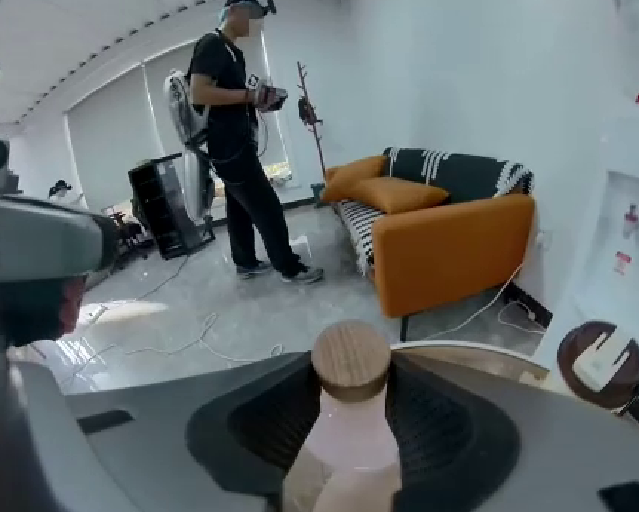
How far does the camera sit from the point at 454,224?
25.12 inches

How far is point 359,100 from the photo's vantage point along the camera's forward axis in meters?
2.400

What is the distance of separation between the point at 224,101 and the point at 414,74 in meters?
1.236

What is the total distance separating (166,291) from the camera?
1.742 meters

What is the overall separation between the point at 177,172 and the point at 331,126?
1.896m

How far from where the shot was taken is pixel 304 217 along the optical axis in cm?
266.3

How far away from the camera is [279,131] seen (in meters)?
2.719

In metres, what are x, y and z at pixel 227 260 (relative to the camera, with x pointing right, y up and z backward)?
(-0.837, -0.044, -2.017)

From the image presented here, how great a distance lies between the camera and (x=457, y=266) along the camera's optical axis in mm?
712

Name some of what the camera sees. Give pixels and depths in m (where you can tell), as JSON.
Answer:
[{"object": "standing person", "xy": [236, 141], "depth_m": 1.048}, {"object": "orange sofa", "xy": [445, 239], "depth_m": 0.659}, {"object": "small container", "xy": [347, 460]}]

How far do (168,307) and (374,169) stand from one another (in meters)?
1.842

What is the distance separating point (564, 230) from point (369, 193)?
0.941m

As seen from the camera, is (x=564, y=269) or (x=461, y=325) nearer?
(x=564, y=269)

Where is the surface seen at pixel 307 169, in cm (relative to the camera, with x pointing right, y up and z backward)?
(-18.0, 114.5, -288.4)

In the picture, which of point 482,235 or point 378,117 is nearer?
point 482,235

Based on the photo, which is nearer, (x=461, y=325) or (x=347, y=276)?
(x=461, y=325)

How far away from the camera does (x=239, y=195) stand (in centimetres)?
121.8

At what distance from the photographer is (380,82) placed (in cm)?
172.8
